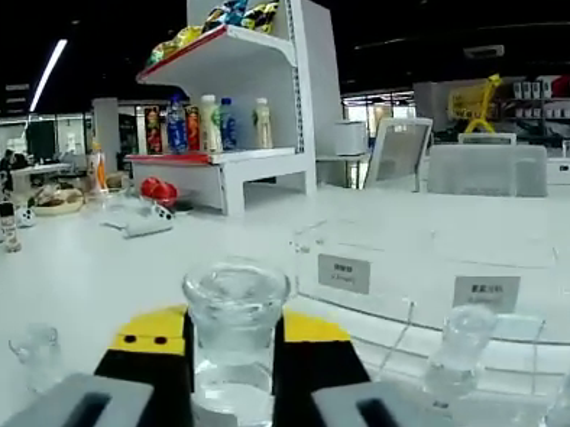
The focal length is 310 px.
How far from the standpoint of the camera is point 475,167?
0.89 metres

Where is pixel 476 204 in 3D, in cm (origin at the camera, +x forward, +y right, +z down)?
(76.6, 56.2, 0.0)

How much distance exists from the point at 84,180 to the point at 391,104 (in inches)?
229.52

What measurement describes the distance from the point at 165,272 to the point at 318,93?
2978mm

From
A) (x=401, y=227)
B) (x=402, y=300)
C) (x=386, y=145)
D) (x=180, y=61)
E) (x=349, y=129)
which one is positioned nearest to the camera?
(x=402, y=300)

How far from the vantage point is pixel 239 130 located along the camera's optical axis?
3.792 feet

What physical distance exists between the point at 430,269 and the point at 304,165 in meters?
0.86

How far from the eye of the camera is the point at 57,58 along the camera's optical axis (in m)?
3.46

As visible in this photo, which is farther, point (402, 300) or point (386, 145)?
point (386, 145)

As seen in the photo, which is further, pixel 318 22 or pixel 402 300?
pixel 318 22

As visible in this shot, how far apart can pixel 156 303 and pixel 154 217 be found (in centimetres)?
35.6

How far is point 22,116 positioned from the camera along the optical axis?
15.554 ft

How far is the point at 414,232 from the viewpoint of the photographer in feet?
2.04

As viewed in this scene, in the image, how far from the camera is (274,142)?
1074 millimetres

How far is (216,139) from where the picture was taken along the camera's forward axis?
0.87 meters

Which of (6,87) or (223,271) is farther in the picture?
(6,87)

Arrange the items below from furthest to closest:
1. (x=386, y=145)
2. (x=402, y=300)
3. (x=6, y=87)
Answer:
(x=6, y=87)
(x=386, y=145)
(x=402, y=300)

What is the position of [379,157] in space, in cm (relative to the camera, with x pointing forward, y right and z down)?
(132.7, 43.5, -24.1)

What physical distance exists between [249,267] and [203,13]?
1517mm

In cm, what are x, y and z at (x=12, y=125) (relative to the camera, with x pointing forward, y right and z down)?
(454.9, -601.1, -172.3)

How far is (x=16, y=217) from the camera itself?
0.65 meters

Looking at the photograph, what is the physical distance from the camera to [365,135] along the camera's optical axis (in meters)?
2.73
